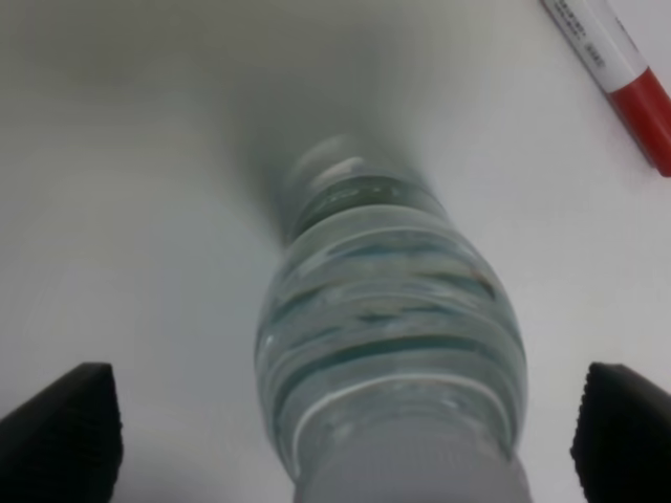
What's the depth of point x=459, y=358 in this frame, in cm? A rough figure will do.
10 cm
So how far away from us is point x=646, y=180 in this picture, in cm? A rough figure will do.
24 cm
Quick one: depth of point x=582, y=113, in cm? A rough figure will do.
23 cm
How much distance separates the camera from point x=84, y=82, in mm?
230 mm
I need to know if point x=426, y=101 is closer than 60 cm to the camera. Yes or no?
yes
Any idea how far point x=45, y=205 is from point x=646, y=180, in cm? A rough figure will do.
22 cm
